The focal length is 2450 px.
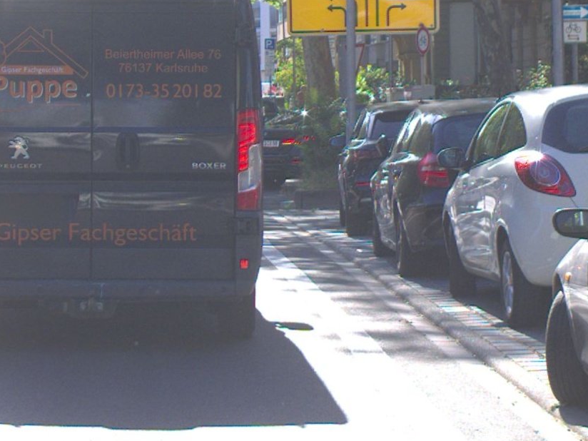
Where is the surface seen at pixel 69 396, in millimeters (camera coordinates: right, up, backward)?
(-1138, -887, -12414)

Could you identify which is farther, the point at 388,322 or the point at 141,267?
the point at 388,322

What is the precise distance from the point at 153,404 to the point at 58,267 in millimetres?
2002

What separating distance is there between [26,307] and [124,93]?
4.38 feet

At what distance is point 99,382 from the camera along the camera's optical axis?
516 inches

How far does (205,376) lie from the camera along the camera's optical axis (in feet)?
44.7

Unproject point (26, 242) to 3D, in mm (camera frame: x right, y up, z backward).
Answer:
(-1521, -126, -13837)

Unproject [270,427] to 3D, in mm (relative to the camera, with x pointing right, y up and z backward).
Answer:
(-110, -943, -11286)

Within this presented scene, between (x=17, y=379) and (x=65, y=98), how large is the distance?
5.65 feet

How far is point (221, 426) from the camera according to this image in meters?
11.5

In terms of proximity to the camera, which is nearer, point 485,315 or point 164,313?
point 164,313

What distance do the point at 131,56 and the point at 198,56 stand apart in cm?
38

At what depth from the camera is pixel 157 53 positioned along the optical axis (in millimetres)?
13895

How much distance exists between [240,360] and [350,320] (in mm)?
2596

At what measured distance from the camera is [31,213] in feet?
45.5

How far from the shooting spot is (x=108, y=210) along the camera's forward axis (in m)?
13.9

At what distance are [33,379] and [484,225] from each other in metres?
4.90

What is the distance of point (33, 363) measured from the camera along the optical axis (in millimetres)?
13864

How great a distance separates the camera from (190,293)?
45.9 feet

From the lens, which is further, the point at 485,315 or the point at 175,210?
the point at 485,315

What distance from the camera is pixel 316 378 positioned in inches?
523
